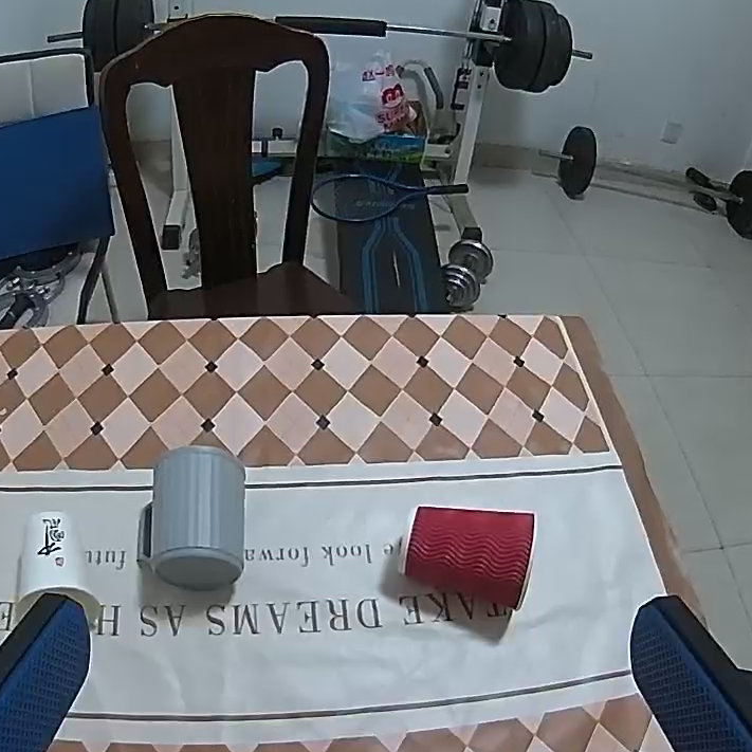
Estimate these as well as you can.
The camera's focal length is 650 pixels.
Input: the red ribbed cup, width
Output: 7.1 cm
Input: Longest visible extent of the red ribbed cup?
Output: 10.5 cm
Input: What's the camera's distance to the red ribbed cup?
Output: 52.8 cm
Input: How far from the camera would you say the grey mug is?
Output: 51.3 cm
